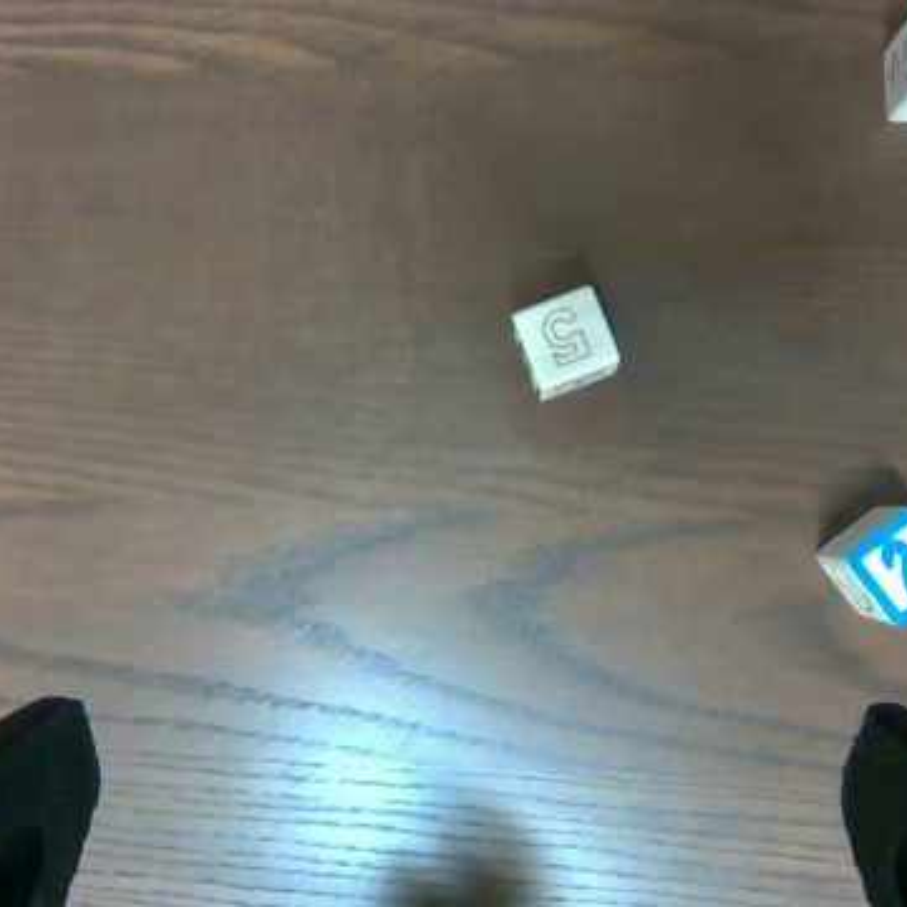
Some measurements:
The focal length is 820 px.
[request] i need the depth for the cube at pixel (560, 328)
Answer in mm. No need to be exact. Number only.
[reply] 287
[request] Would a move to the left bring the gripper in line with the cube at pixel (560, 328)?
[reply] No
